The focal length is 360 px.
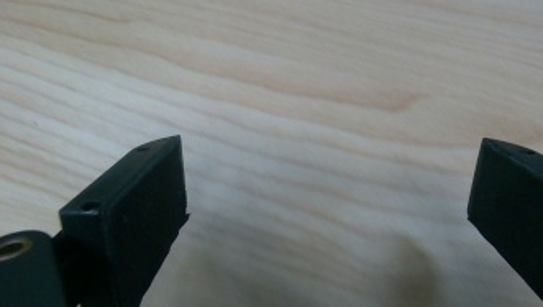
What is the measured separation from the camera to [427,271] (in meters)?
0.11

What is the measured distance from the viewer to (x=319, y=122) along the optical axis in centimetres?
13.6

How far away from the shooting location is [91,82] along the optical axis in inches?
5.69

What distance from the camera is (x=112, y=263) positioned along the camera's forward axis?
0.211ft

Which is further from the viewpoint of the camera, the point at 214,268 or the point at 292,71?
the point at 292,71

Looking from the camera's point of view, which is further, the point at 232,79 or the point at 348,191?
the point at 232,79

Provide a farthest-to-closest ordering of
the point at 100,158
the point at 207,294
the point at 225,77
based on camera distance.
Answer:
the point at 225,77 → the point at 100,158 → the point at 207,294

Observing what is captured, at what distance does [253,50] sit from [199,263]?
0.09 meters

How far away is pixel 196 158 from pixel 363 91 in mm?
72

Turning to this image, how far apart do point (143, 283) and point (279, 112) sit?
83mm

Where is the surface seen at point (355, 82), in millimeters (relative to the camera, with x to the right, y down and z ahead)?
(35, -30, 147)

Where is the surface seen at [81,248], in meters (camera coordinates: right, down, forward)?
(-0.033, 0.016, 0.064)

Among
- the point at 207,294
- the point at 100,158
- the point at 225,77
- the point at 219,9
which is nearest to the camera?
the point at 207,294

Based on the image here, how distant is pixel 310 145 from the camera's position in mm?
130

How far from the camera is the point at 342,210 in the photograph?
4.60 inches

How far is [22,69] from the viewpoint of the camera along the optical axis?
0.485 feet

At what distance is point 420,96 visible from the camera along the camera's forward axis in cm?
14.3

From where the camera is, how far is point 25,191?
0.12 meters

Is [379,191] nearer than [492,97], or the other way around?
[379,191]

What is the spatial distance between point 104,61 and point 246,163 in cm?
7.8

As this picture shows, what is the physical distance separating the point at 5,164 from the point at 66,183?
23mm

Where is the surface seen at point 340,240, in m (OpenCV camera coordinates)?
(0.022, 0.027, 0.112)

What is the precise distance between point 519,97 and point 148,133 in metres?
0.15
